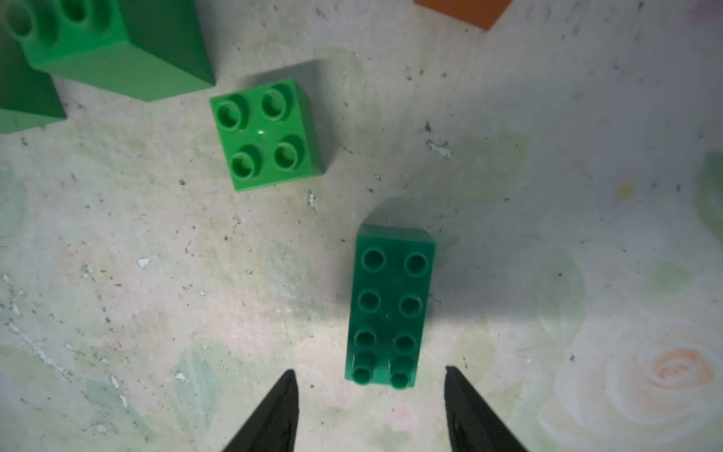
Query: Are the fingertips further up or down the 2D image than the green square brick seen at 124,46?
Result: Down
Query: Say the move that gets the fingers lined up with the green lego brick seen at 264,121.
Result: Left 0.037 m / up 0.080 m
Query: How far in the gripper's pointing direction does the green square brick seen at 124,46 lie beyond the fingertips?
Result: 0.031 m
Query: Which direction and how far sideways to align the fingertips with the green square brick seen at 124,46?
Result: Left 0.075 m
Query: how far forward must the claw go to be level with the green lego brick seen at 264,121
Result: 0.036 m
